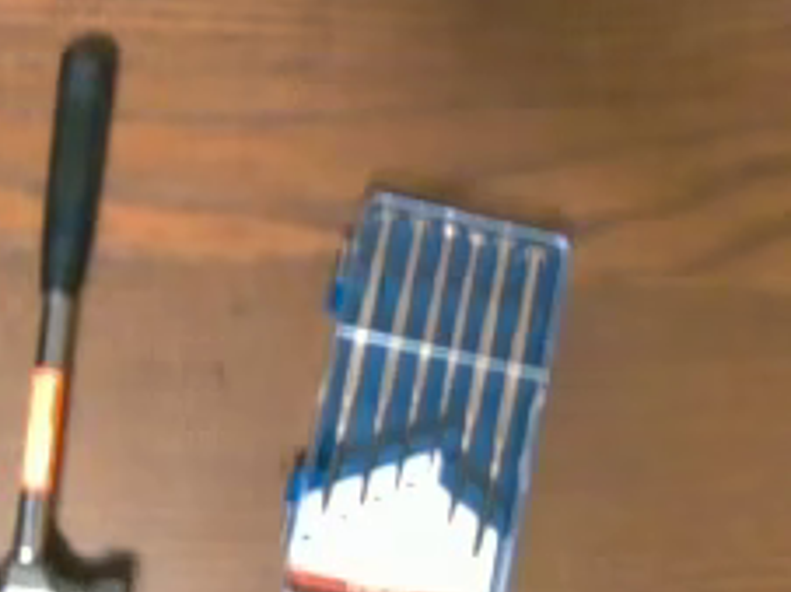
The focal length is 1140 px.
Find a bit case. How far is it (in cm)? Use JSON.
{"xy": [428, 457], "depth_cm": 37.2}
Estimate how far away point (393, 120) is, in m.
0.386
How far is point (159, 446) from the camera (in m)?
0.365
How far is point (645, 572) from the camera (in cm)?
37.9
